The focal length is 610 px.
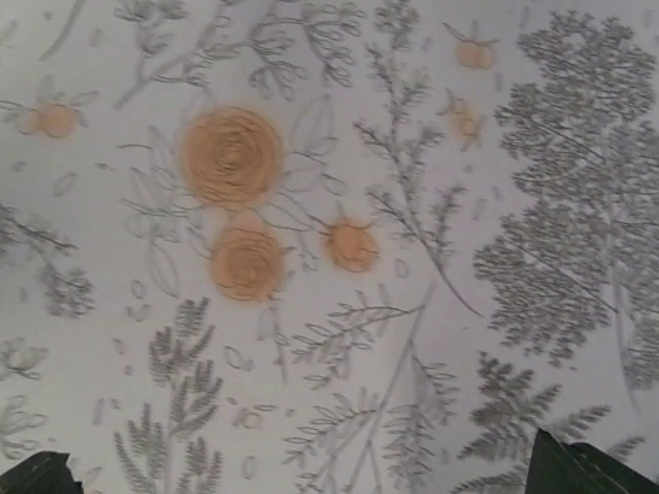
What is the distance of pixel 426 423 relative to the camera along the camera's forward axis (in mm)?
225

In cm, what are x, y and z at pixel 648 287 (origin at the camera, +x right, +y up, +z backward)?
(12.6, -1.6, -24.5)

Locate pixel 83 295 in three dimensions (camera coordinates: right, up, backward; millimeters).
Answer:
(-89, -18, -215)

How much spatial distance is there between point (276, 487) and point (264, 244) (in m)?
0.088

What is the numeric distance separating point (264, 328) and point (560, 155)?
0.135 m

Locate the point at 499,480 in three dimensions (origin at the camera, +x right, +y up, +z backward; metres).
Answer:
(0.063, -0.087, -0.226)

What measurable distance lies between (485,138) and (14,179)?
0.178 m

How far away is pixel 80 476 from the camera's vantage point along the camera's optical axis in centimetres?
20.6

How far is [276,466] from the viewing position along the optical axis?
0.707 ft

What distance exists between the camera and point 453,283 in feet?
0.768

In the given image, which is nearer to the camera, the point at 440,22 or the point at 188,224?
the point at 188,224

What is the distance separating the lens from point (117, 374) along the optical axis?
0.697ft

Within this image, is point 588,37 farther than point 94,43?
Yes

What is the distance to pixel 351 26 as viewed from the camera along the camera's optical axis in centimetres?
24.3

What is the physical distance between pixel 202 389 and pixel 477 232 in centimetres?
11.9

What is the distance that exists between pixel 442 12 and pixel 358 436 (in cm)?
16.9

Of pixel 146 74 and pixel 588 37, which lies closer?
pixel 146 74

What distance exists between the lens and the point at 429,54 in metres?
0.246

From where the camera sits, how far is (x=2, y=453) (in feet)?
0.668

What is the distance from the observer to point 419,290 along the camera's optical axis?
0.761 feet
